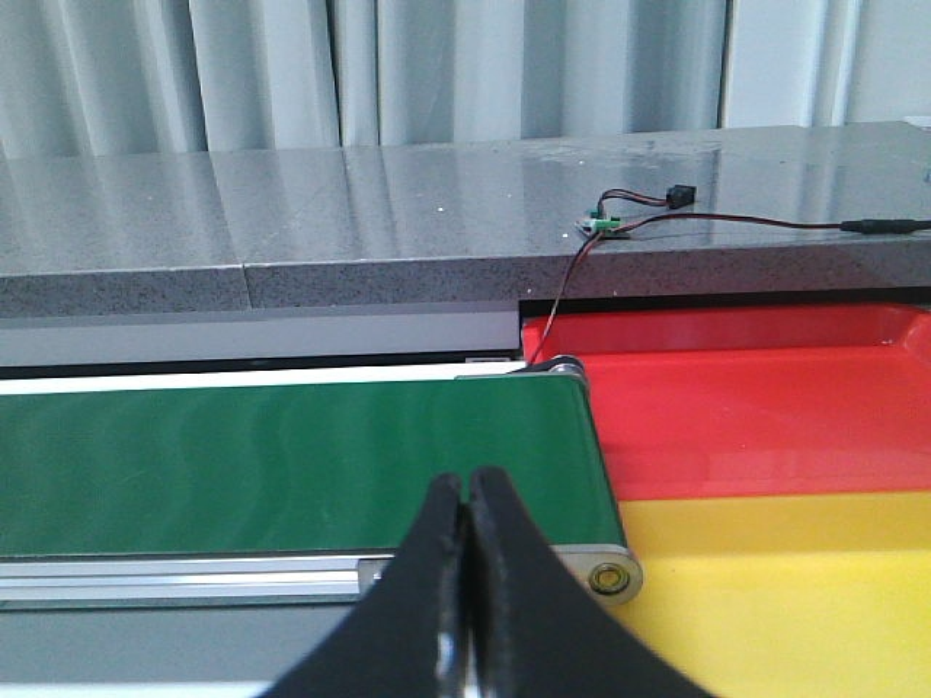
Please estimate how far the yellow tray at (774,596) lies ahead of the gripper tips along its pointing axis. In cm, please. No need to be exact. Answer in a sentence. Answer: Along where the gripper points, the separation between its tips and the yellow tray is 18 cm.
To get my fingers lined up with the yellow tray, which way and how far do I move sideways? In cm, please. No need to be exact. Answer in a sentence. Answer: The left/right displacement of the yellow tray relative to the tool tip is 15 cm right.
